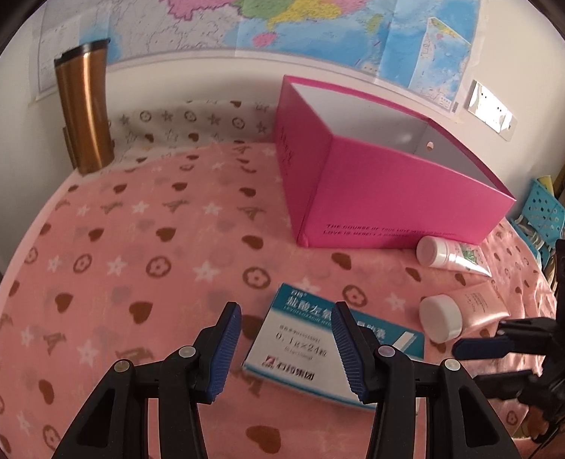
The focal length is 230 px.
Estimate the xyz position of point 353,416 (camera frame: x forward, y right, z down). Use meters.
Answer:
(0.104, 0.044, 0.115)

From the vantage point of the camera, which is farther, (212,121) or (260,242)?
(212,121)

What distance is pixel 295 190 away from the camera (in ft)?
0.70

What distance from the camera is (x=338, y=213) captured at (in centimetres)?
18.0

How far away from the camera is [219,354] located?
76 millimetres

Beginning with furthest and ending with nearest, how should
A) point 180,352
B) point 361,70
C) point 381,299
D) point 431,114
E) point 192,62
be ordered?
1. point 431,114
2. point 361,70
3. point 192,62
4. point 381,299
5. point 180,352

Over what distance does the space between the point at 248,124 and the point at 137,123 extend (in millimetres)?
192

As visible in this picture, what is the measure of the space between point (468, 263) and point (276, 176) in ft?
0.84

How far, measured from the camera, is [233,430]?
0.09m

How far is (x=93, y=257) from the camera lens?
15.3cm

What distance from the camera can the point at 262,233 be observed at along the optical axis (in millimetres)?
209

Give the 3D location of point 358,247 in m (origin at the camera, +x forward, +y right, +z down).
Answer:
(0.215, 0.074, 0.017)

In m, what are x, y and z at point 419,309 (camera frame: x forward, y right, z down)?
(0.166, 0.119, 0.067)

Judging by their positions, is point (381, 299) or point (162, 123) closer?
point (381, 299)

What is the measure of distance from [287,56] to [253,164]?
20.1cm

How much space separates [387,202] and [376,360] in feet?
0.45

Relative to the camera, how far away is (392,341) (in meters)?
0.13

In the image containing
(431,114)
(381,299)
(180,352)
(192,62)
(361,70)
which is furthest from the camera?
(431,114)

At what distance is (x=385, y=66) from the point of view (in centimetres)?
30.9

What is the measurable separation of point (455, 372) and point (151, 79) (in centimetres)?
47.9

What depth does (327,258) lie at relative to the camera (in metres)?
0.20

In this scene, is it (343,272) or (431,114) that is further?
(431,114)

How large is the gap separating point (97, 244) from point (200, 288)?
11.7 centimetres
